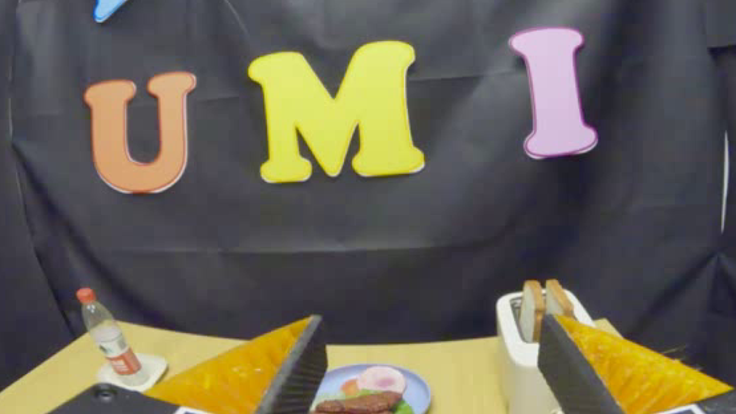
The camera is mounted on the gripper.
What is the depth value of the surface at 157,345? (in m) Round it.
0.79 metres.

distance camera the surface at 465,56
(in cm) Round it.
81 centimetres.

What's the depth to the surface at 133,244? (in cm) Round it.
93 centimetres.

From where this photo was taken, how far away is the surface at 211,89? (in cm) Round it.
86 centimetres.

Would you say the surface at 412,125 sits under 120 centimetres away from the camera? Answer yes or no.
Yes.

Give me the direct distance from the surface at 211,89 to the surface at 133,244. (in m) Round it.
0.47 metres.

